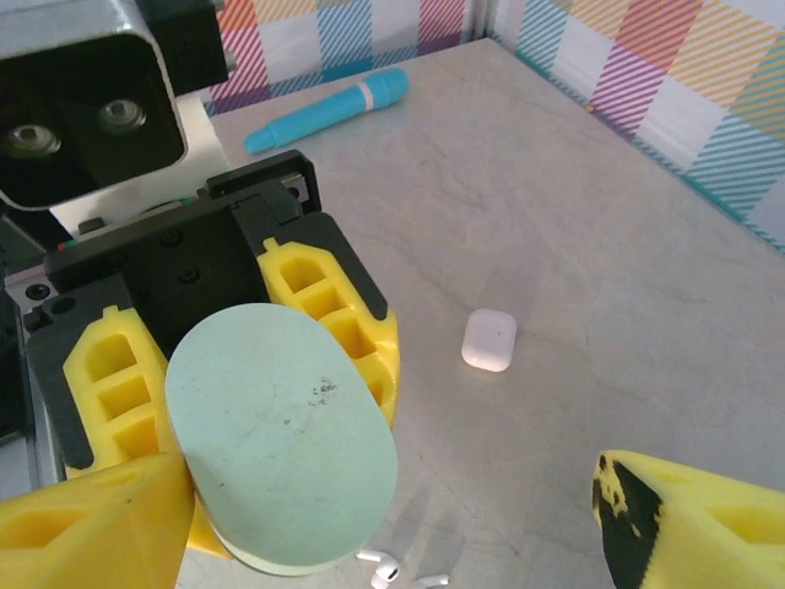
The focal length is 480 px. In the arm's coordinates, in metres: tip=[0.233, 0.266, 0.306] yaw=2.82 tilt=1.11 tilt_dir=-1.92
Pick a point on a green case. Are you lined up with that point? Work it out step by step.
Green case: pixel (279, 448)
Where the gripper would land if it went straight down: (394, 478)
Offset right in the image ≈ -0.021 m
Offset up in the image ≈ 0.003 m
Image right, in the arm's axes = (cos(yaw), sin(yaw)) = (cos(2.82), sin(2.82)) = (-0.949, 0.316)
Image up, in the arm's axes = (-sin(yaw), cos(yaw)) = (-0.316, -0.949)
Move = offset right × image right + offset up × image up = -0.021 × (-0.949, 0.316) + 0.003 × (-0.316, -0.949) = (0.019, -0.009) m
New position = tip + move = (0.233, 0.266) + (0.019, -0.009) = (0.252, 0.257) m
Distance to move = √(0.019² + (-0.009)²) = 0.021 m
Lined up (within 0.02 m)? 0.021 ≥ 0.02, so no
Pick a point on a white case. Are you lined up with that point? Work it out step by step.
White case: pixel (487, 339)
Where the gripper would land if it went straight down: (394, 478)
Offset right in the image ≈ 0.099 m
Offset up in the image ≈ 0.200 m
Image right, in the arm's axes = (cos(yaw), sin(yaw)) = (cos(2.82), sin(2.82)) = (-0.949, 0.316)
Image up, in the arm's axes = (-sin(yaw), cos(yaw)) = (-0.316, -0.949)
Move = offset right × image right + offset up × image up = 0.099 × (-0.949, 0.316) + 0.200 × (-0.316, -0.949) = (-0.157, -0.159) m
New position = tip + move = (0.233, 0.266) + (-0.157, -0.159) = (0.076, 0.107) m
Distance to move = √((-0.157)² + (-0.159)²) = 0.223 m
Lined up (within 0.02 m)? 0.223 ≥ 0.02, so no
